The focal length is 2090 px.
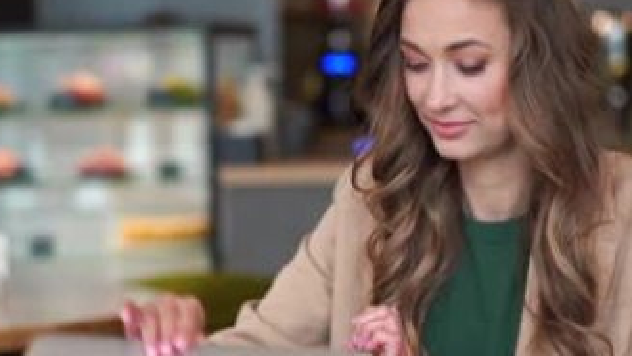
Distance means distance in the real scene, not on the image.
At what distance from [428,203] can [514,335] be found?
0.20 m

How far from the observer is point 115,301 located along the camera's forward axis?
14.2 feet

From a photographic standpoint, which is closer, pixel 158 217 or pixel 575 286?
pixel 575 286

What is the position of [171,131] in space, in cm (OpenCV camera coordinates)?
(-47, -15, 676)

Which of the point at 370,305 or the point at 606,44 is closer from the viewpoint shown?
the point at 370,305

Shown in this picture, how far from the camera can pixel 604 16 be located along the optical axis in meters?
8.51

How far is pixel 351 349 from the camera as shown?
2.25 m

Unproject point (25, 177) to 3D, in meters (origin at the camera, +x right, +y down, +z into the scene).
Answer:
(-0.96, 0.00, 6.90)

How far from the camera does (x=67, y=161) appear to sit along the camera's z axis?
6.92m

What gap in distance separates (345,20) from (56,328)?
15.9 ft

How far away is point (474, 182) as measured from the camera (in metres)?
2.54

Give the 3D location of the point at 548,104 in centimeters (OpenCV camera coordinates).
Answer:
(27, -8, 240)

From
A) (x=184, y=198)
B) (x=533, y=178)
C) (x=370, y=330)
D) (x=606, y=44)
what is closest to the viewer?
(x=370, y=330)

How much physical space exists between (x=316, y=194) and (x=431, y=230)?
3685 mm

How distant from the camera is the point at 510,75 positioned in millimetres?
2411

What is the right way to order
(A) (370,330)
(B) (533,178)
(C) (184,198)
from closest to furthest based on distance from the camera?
1. (A) (370,330)
2. (B) (533,178)
3. (C) (184,198)

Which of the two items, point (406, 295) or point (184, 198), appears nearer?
point (406, 295)

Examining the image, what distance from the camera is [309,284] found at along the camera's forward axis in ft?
8.86

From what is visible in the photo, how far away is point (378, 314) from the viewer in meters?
2.10

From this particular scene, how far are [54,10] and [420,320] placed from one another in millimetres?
5774

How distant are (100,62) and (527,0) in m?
4.48

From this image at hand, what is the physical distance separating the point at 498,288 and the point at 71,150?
4542mm

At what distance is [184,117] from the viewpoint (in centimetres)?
673
